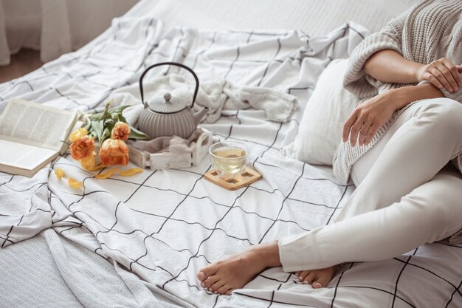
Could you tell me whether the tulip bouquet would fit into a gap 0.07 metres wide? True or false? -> False.
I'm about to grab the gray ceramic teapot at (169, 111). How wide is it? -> 0.19 metres.
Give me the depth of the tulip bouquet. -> 2.02 metres.
